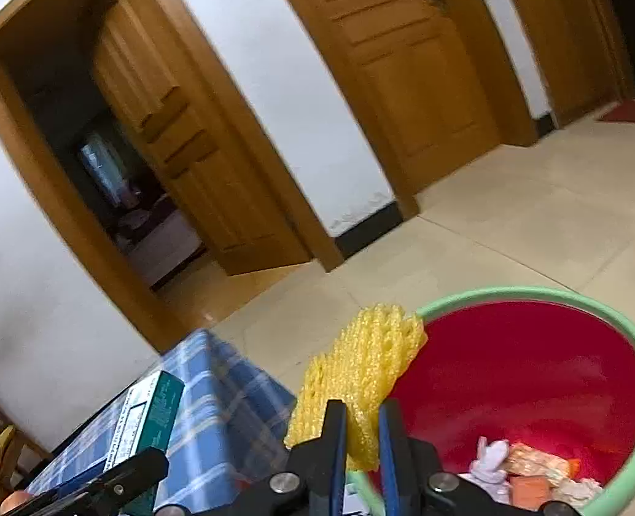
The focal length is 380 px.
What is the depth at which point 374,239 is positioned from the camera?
175.6 centimetres

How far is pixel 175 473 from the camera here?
0.291 metres

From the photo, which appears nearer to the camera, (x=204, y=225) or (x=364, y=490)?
(x=364, y=490)

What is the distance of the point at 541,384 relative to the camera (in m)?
0.322

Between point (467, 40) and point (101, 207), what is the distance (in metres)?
3.754

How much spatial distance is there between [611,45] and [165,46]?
260.1 centimetres

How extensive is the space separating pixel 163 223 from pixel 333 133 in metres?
2.343

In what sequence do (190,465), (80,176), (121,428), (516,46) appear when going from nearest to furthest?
(121,428) → (190,465) → (516,46) → (80,176)

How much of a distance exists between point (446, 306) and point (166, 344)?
1608 millimetres

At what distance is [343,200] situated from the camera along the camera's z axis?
1672 millimetres

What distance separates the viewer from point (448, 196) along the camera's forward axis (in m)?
1.775

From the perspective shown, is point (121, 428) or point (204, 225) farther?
point (204, 225)

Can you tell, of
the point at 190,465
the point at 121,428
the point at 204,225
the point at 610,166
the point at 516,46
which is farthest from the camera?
the point at 204,225

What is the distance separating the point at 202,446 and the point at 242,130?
1.369m

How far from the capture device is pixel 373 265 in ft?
5.218

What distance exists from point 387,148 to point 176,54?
109.6 centimetres

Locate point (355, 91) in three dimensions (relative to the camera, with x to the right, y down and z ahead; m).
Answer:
(0.149, -0.734, 1.538)

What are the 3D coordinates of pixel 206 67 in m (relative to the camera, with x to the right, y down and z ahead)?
(-0.460, -0.782, 1.348)

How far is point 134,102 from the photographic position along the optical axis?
1.862m

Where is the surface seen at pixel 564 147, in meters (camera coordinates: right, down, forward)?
(1.261, -0.636, 1.622)

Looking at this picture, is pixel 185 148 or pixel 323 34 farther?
pixel 185 148

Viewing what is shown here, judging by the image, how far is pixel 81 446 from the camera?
44.8 centimetres

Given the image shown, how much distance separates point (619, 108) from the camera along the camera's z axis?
1714mm
